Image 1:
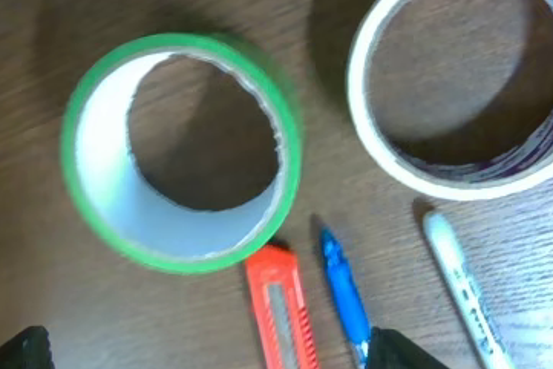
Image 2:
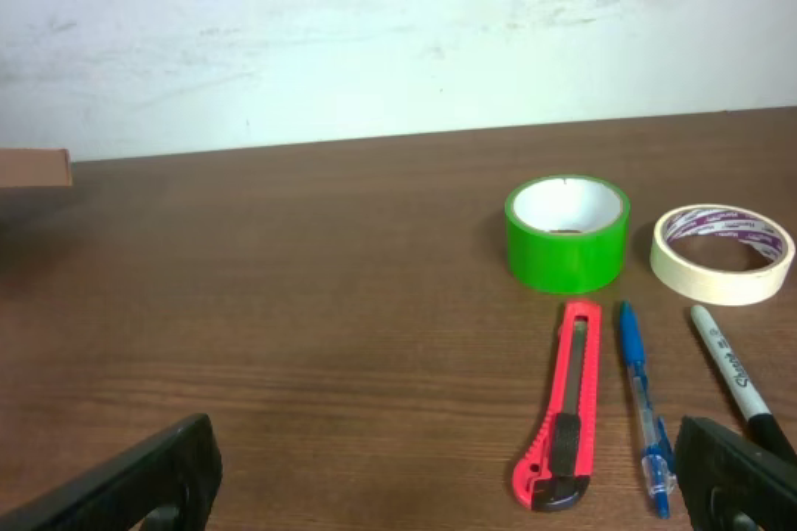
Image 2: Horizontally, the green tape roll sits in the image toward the right.
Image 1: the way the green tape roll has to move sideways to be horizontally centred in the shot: right.
